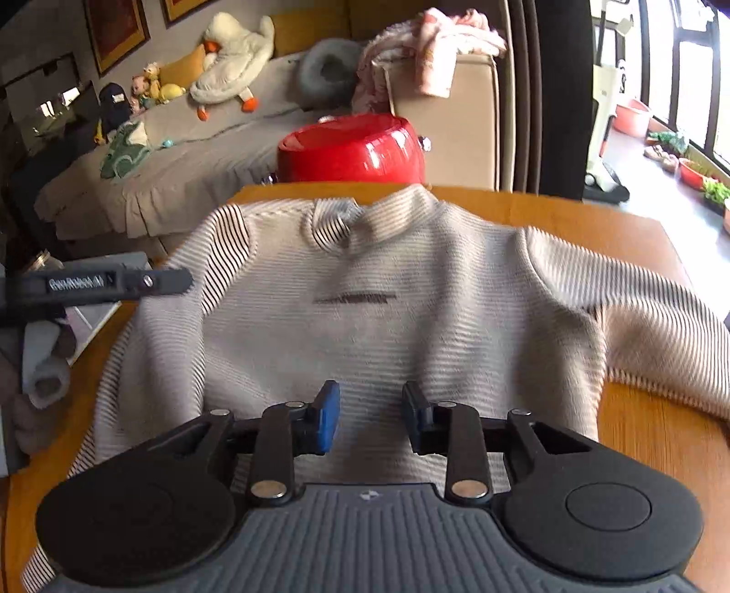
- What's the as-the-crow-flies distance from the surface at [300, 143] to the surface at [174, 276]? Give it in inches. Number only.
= 15.3
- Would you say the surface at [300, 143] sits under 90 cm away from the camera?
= yes
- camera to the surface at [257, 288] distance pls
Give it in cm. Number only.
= 24.1
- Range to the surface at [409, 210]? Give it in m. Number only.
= 0.250
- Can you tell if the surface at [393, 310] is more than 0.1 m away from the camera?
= yes
